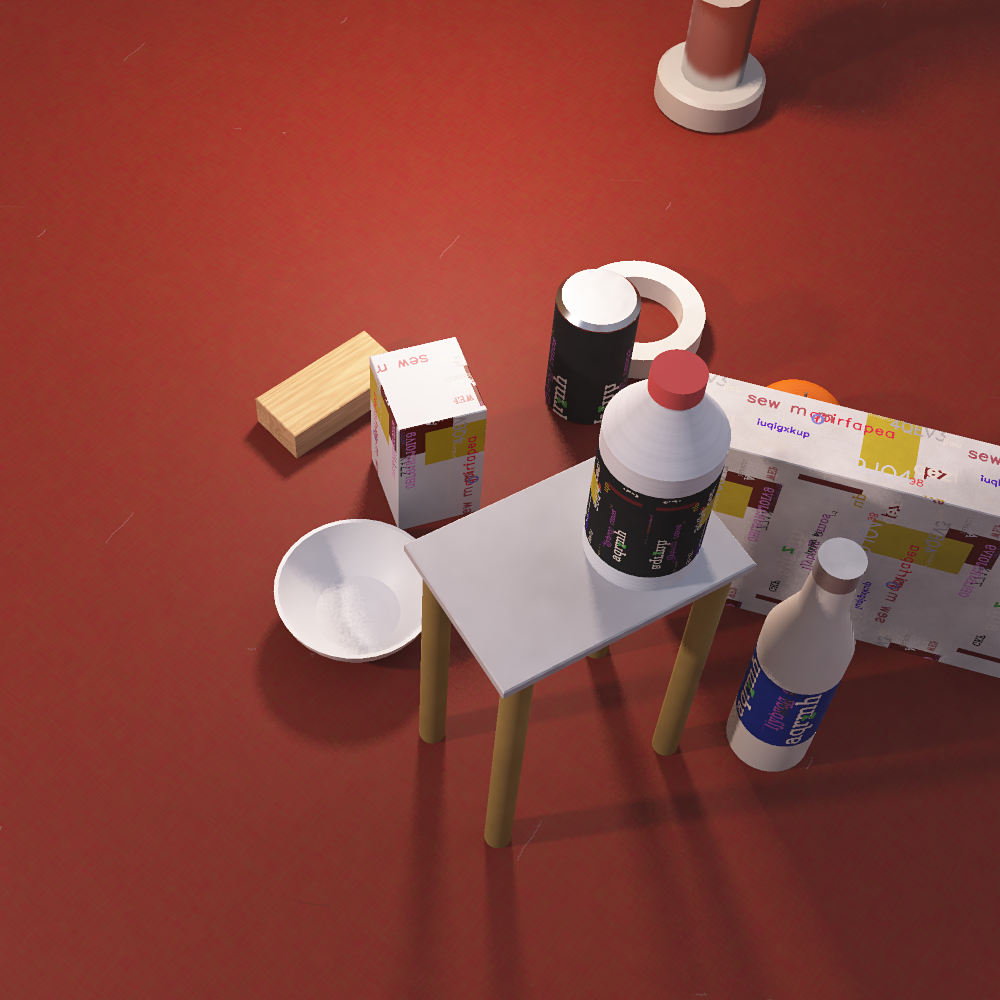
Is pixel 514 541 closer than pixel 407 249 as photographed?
Yes

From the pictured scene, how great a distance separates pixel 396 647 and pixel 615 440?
33.8 centimetres

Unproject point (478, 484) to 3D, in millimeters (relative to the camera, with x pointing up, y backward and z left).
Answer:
(12, -1179, 16)

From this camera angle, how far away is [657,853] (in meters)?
1.052

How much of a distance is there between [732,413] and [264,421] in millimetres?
399

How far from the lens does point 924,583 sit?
1.080 metres

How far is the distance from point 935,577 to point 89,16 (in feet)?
3.288

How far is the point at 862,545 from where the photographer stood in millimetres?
1066

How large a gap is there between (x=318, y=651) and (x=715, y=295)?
0.508 m

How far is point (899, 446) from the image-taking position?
1032 millimetres

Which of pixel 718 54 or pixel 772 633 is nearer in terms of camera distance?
pixel 772 633

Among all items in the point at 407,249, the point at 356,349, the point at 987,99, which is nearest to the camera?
the point at 356,349

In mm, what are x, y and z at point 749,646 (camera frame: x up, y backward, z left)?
(-110, -1151, -187)

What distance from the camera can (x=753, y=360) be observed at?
4.314ft

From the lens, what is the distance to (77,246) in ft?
4.429

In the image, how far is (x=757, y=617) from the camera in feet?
3.825

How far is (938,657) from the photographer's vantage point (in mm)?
1147
